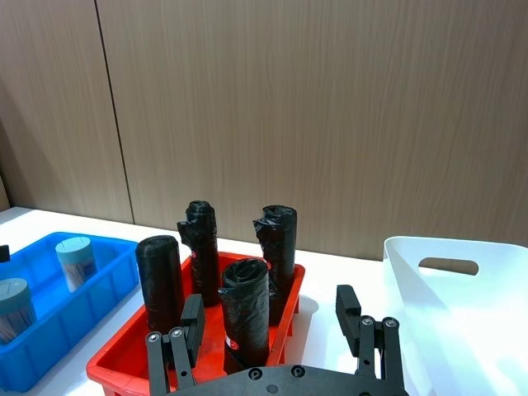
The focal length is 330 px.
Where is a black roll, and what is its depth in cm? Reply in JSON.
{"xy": [244, 296], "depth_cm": 28.1}
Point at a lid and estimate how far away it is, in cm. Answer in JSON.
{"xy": [15, 296], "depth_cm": 38.8}
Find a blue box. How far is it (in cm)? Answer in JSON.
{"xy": [67, 315], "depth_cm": 40.3}
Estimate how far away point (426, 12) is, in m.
0.454
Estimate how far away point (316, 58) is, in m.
0.520
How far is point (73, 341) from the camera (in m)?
0.418
